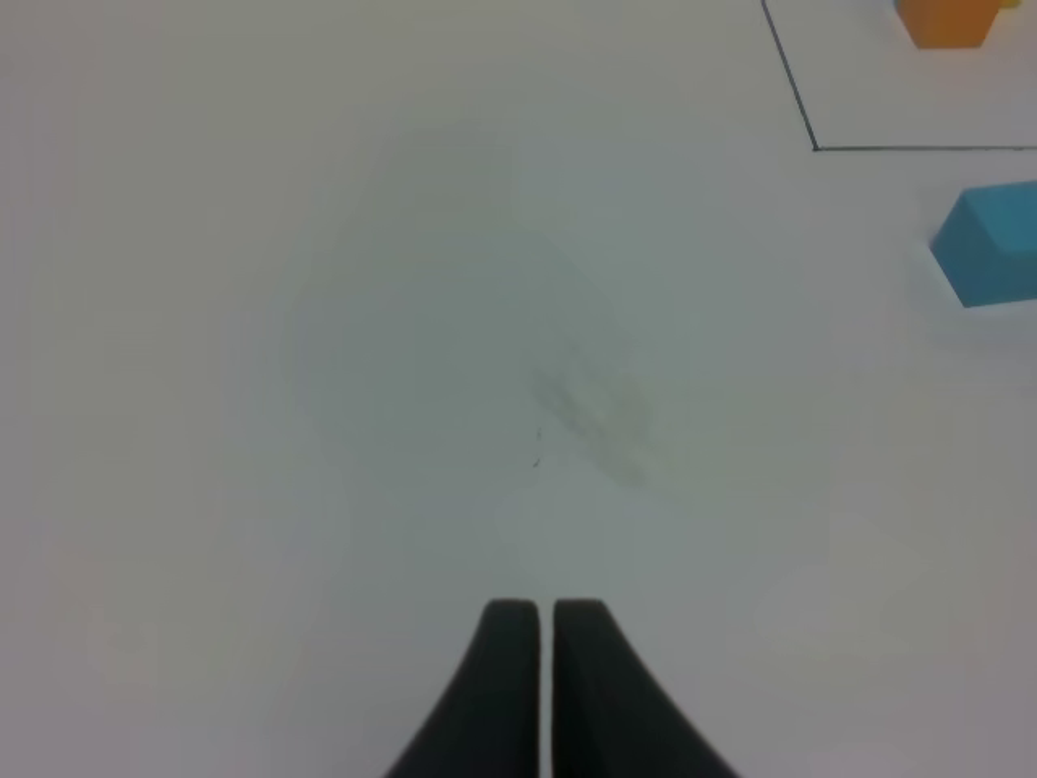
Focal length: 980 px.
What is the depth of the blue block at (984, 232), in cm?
44.3
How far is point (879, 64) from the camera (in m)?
0.565
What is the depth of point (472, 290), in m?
0.443
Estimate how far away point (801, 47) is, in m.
0.568
